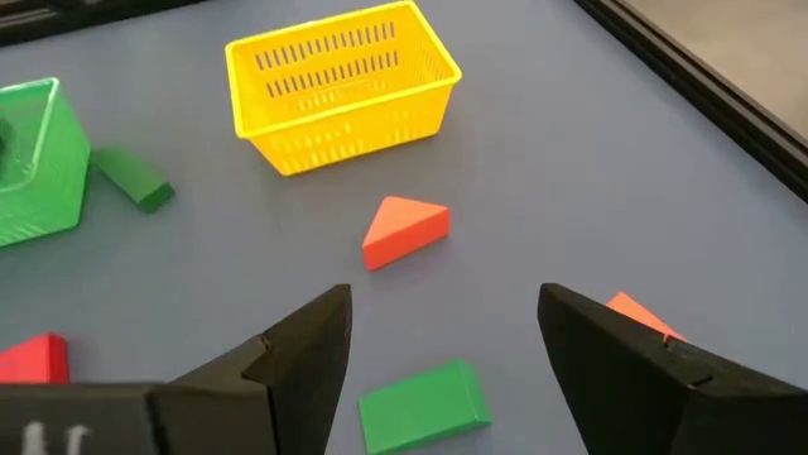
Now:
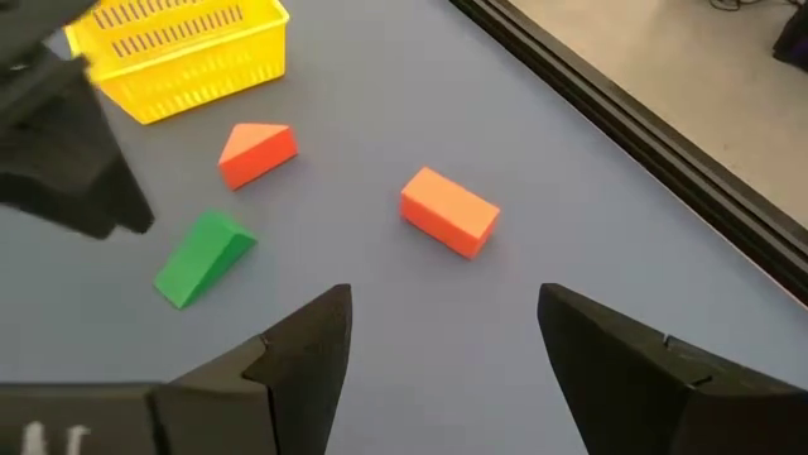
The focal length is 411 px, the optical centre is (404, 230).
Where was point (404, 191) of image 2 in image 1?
hidden
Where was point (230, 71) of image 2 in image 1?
[383, 128]
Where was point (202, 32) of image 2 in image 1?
[355, 76]
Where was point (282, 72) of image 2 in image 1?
[436, 130]
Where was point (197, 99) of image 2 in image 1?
[343, 154]
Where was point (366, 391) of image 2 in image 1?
out of view
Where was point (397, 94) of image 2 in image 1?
[569, 170]
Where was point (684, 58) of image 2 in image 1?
out of view
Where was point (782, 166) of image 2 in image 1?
out of view
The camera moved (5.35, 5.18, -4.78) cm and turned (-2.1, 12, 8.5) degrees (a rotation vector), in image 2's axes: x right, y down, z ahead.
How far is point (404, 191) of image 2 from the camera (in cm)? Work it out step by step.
Match in image 1: hidden, so can't triangulate
Estimated depth ≈ 26.8 cm
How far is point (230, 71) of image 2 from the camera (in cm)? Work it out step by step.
Match in image 1: (383, 128)
Lens distortion: small
Without the rotation = (383, 128) rotated by (2.1, -12, -8.5) degrees = (277, 119)
Shift in y = 119 - 71 = 48 px
Pixels from centre = 119 - 230 = -111 px
Depth = (focal length × move down - pixels from centre × move ahead) / shift = (411 × 5.18 - (-111) × (-4.78)) / 48 = (2128.98 - 530.58) / 48 = 1598.4 / 48 = 33.3 cm
